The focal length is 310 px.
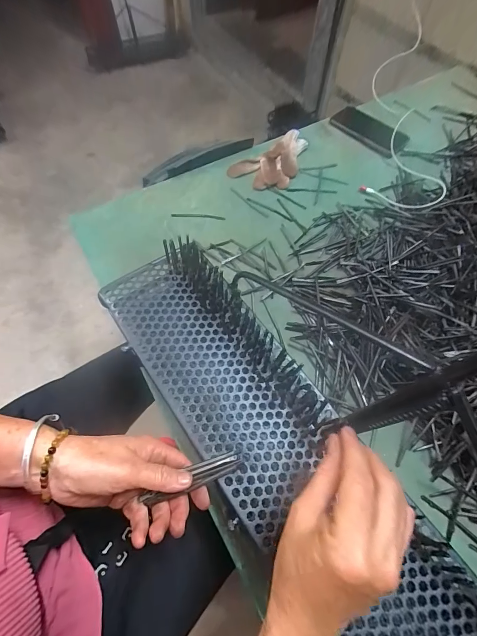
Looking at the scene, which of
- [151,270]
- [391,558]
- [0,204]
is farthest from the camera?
[0,204]

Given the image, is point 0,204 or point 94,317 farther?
point 0,204

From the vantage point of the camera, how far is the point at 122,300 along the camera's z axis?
0.38 metres

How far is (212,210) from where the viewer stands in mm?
566

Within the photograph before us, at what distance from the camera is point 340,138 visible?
2.168 ft

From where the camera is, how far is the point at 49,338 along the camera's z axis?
3.657 feet

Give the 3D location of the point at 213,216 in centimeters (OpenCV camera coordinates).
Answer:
(-4.6, -18.6, 56.2)

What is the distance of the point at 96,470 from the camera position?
0.25 meters

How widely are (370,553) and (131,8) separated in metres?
2.95

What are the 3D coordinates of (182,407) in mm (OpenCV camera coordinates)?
(-59, 95, 325)

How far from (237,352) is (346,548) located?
21.2 cm

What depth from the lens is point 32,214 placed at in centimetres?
135.3

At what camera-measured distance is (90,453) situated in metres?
0.26

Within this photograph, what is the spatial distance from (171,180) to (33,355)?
857mm

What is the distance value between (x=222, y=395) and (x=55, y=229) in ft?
4.36

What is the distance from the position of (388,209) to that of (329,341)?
30.4cm

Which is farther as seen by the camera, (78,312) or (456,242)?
(78,312)

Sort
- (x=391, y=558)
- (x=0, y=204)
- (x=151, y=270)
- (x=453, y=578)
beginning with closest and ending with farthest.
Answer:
1. (x=391, y=558)
2. (x=453, y=578)
3. (x=151, y=270)
4. (x=0, y=204)

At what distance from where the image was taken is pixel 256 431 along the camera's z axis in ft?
1.04

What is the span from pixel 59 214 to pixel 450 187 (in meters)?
1.41

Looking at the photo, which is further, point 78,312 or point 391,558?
point 78,312

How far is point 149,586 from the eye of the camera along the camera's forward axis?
0.35 metres

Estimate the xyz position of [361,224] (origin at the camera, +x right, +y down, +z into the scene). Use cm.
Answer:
(22.2, -16.9, 55.9)
